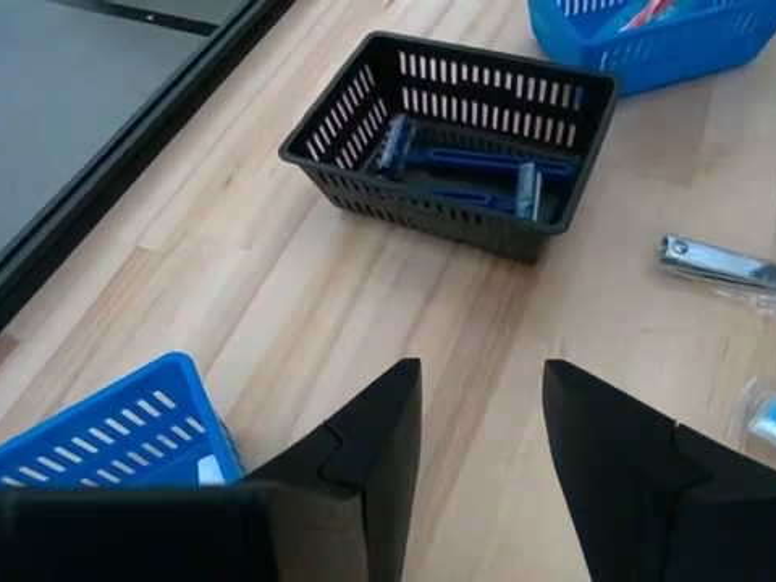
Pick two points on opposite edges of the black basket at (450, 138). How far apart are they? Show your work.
Real size ≈ 11.2 cm
Edges: (417, 229), (471, 48)
Size in pixels = √((471 - 417)² + (229 - 48)²) = 189 px
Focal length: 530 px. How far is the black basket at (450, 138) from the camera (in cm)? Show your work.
Distance = focal length · real size / size in pixels = 530 · 11.2 / 189 = 31.4 cm
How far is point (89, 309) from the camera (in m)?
0.297
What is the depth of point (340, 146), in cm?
31.1
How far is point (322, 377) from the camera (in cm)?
26.2
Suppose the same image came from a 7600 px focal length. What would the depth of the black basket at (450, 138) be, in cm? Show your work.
Distance = focal length · real size / size in pixels = 7600 · 11.2 / 189 = 450.4 cm
